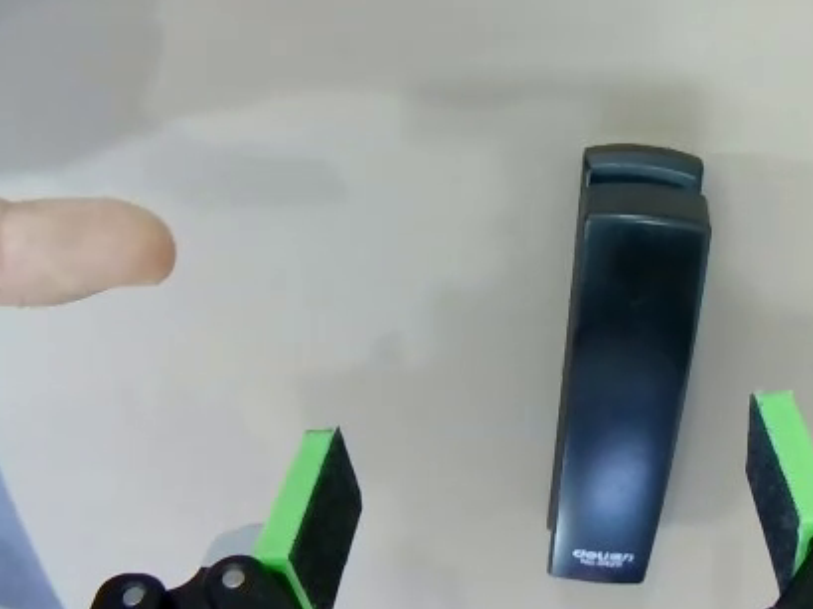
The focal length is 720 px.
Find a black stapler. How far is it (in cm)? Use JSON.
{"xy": [641, 255], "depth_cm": 14.8}
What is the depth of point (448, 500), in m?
0.23
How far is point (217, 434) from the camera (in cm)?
23.7
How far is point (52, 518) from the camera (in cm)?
26.3
